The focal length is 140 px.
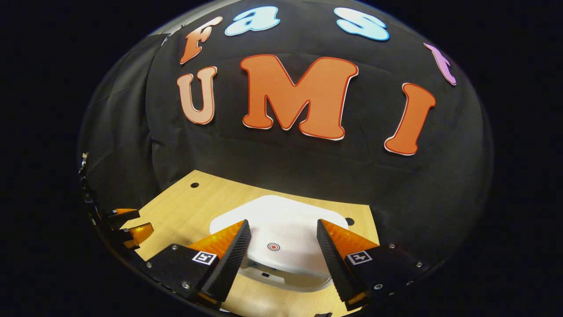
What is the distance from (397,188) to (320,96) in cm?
49.5

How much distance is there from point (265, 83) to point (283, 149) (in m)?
0.26

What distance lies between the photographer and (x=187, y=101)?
478 mm

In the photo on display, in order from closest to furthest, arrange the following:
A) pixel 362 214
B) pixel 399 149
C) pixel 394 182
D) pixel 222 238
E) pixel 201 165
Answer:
pixel 222 238
pixel 399 149
pixel 394 182
pixel 362 214
pixel 201 165

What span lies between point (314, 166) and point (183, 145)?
712mm

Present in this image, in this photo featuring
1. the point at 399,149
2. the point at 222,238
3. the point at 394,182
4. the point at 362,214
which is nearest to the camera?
the point at 222,238

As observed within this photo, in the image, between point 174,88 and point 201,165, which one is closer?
point 174,88

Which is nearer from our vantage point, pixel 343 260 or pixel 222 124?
pixel 343 260

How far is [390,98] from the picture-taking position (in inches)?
10.48

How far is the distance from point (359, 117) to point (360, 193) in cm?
34.3

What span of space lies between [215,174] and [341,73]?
0.78 meters

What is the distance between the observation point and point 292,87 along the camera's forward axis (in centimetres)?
34.5

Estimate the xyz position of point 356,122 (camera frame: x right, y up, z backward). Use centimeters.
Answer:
(22.7, 16.6, -35.9)

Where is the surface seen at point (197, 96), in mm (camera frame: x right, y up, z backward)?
(-339, 358, -452)

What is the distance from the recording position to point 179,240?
1.295 ft

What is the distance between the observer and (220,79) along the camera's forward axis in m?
0.38

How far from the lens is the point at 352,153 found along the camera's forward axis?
428 mm

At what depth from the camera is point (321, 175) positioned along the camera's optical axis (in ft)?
1.73

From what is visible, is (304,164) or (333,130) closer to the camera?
(333,130)

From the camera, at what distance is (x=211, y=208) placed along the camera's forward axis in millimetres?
582

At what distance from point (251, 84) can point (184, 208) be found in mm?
644

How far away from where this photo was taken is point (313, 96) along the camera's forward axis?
1.132 feet

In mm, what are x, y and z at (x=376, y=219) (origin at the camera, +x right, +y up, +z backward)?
(496, -273, -582)
